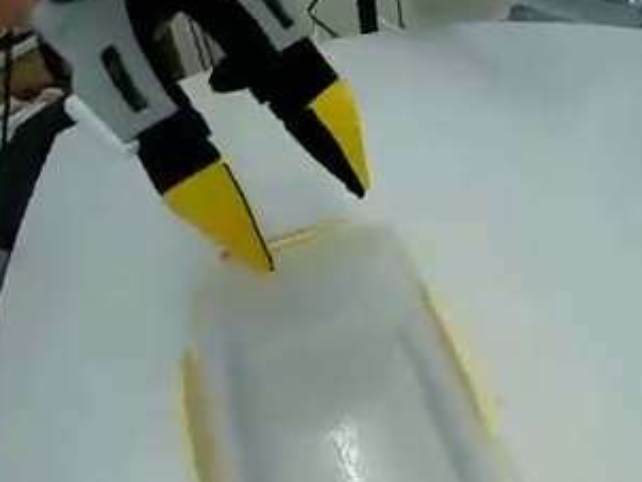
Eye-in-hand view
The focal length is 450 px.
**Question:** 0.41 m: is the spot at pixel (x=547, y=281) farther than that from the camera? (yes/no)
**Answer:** No.

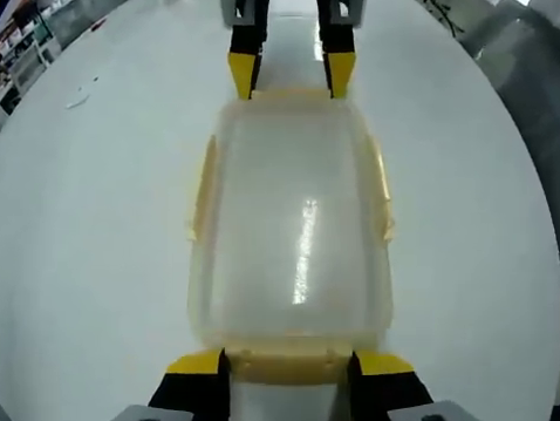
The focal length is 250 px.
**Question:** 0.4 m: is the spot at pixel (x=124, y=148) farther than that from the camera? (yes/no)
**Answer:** No.

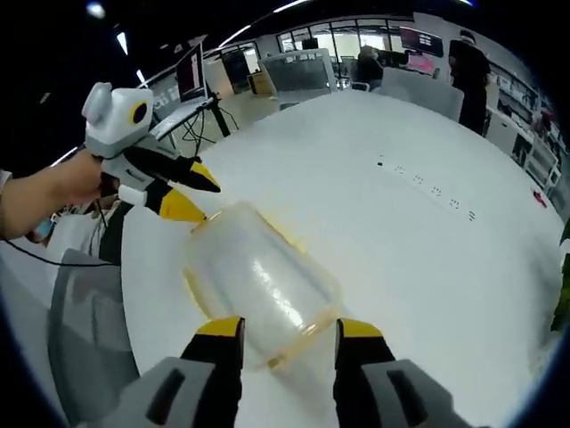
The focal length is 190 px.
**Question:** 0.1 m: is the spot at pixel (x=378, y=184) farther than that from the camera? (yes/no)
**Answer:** Yes.

